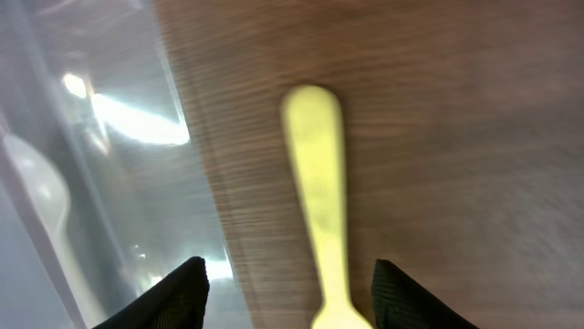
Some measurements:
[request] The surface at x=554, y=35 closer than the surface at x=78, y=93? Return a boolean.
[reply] True
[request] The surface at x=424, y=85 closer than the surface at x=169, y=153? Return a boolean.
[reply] True
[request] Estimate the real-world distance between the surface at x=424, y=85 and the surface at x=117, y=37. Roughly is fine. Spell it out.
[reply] Six inches.
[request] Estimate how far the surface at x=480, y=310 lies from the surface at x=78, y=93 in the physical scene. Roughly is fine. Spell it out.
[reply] Nine inches.
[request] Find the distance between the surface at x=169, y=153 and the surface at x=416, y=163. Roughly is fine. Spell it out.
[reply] Five inches.
